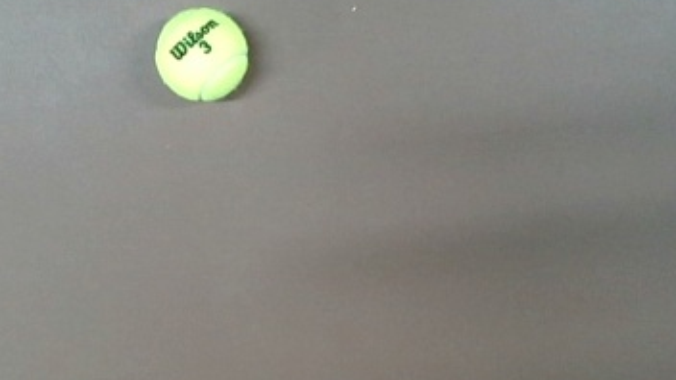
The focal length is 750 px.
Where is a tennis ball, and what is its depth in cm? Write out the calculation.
Location: (204, 45)
Edge pixels: (201, 8), (201, 100)
Size in the image = 100 - 8 = 92 px
Real size ≈ 6.6 cm
Distance from the camera = focal length × real size / size in the image = 750 × 6.6 / 92 = 53.8 cm
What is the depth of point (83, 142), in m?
0.611
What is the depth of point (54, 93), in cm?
60.3
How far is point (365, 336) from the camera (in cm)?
63.9
